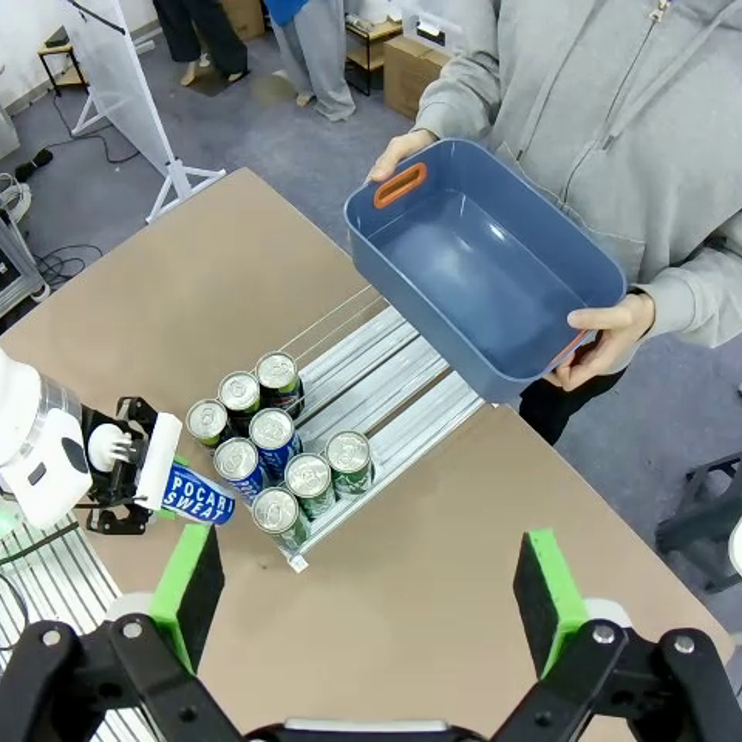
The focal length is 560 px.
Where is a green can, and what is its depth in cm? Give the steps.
Location: (350, 452)
Edge pixels: (331, 467), (371, 461)
Size in the image = sqrt((371 - 331)^2 + (467 - 461)^2) = 40 px
Real size: about 4.5 cm
Depth = focal length * real size / size in the image = 560 * 4.5 / 40 = 63.0 cm
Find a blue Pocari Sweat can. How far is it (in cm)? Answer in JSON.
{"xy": [192, 495], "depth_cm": 56.9}
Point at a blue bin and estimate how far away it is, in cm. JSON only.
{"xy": [479, 263], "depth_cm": 66.3}
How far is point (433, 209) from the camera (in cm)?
68.7
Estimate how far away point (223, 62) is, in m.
2.345
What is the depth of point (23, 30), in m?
2.239
